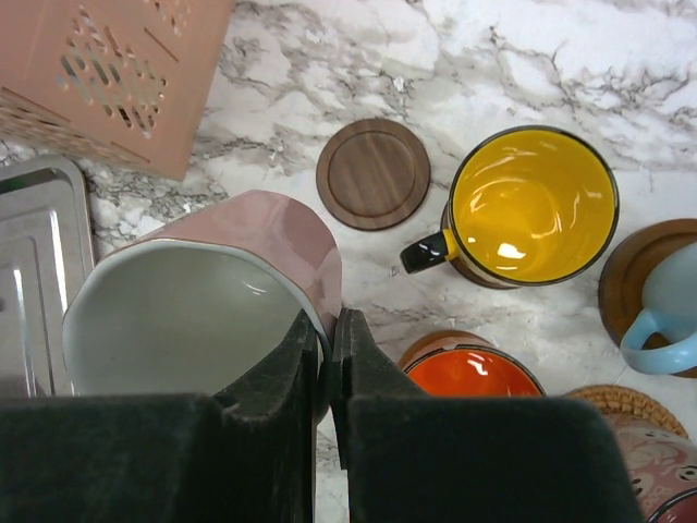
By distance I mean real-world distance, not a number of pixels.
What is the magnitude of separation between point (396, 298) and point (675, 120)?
24.2 cm

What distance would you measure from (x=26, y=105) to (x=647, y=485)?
363mm

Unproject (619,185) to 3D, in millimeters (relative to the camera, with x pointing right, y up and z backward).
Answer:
(197, 57, -312)

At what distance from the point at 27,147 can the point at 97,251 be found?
0.127m

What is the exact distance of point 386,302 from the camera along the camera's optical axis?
1.094ft

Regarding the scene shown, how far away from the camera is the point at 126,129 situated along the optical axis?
29.2 cm

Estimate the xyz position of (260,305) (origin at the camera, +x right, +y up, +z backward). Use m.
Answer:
(-0.038, -0.018, -0.183)

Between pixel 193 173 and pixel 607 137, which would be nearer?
pixel 607 137

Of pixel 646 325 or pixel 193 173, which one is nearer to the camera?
pixel 646 325

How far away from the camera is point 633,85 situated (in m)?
0.316

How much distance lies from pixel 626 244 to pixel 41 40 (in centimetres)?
37.8

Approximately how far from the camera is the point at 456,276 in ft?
1.070

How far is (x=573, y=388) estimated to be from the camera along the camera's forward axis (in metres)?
0.307

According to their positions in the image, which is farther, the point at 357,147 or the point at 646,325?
the point at 357,147

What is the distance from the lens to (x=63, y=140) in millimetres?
317

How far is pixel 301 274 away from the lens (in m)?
0.127

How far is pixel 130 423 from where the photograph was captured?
33 mm

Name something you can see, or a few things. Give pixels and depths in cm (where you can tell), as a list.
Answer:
- bare dark coaster [374, 172]: 33.7 cm
- yellow cup [534, 208]: 30.6 cm
- light blue cup [670, 316]: 25.6 cm
- pink cup [218, 294]: 17.6 cm
- orange cup [471, 371]
